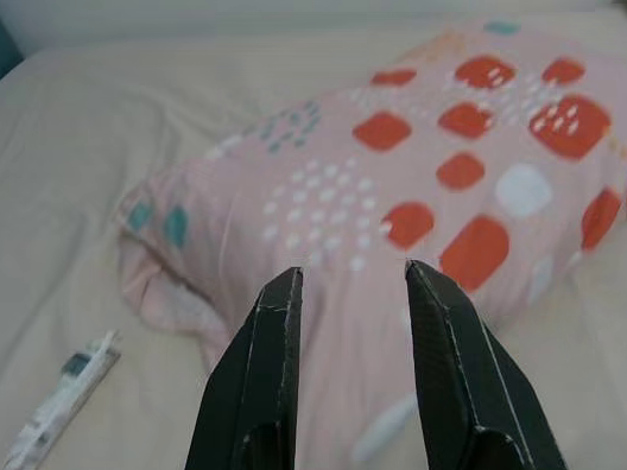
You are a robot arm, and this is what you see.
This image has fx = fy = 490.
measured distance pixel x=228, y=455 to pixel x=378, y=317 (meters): 0.32
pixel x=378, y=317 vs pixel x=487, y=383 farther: pixel x=378, y=317
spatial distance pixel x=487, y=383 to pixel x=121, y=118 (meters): 0.81
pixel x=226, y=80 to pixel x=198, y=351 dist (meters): 0.51
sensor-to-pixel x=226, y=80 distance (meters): 0.81
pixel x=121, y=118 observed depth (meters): 0.77
